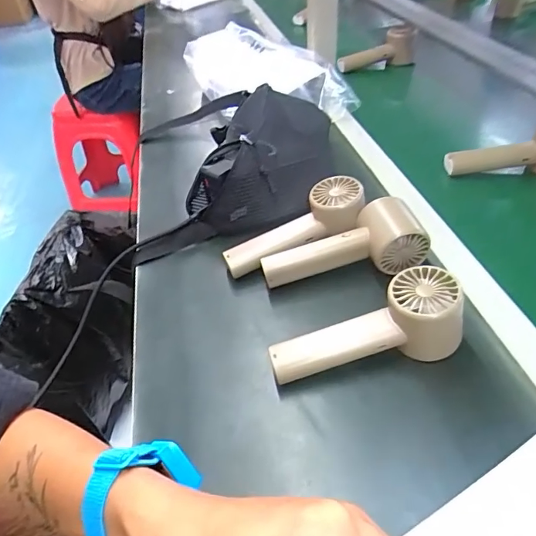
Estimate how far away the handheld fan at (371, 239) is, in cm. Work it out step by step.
Edge pixels: (268, 288), (414, 215)
Real span ≈ 16.2 cm
Span in the image = sqrt((414 - 268)^2 + (288 - 215)^2) = 163 px
Focal length ≈ 450 px
Depth = focal length * real span / span in the image = 450 * 16.2 / 163 = 44.7 cm
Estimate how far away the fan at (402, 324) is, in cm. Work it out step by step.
Edge pixels: (268, 348), (463, 318)
Real span ≈ 16.0 cm
Span in the image = sqrt((463 - 268)^2 + (348 - 318)^2) = 197 px
Depth = focal length * real span / span in the image = 450 * 16.0 / 197 = 36.5 cm
